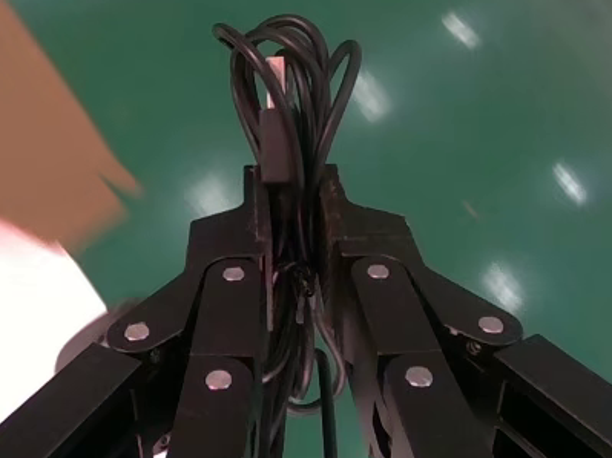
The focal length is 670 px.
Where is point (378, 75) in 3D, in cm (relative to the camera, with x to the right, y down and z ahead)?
(8.0, -17.4, 75.5)

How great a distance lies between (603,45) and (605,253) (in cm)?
39.1

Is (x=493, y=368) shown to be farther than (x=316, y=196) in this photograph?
No

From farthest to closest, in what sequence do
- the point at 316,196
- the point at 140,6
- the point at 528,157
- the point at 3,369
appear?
1. the point at 528,157
2. the point at 140,6
3. the point at 3,369
4. the point at 316,196

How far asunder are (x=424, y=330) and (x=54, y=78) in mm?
479

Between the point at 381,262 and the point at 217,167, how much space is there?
18.71 inches

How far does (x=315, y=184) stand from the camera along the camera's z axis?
0.496 feet

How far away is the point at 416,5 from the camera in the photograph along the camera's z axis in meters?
0.852

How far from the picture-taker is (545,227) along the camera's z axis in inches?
32.18

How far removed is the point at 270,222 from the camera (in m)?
0.134

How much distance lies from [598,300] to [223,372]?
0.810 meters

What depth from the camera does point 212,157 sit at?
1.908 feet

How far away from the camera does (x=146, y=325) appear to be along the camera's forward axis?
10.2cm

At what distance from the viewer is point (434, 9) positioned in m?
0.866

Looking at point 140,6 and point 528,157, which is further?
point 528,157

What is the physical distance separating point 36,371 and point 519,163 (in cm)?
62.0

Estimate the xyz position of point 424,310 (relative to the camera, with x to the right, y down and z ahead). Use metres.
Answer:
(0.018, 0.012, 0.106)

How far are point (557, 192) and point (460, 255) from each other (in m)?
0.215

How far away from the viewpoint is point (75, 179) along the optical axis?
19.26 inches

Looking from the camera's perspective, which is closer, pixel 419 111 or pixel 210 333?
pixel 210 333

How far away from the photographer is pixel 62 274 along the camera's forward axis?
0.458 meters

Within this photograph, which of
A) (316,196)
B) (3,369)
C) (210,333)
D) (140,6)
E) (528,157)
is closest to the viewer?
(210,333)

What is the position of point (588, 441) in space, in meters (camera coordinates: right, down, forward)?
(0.034, 0.026, 0.087)
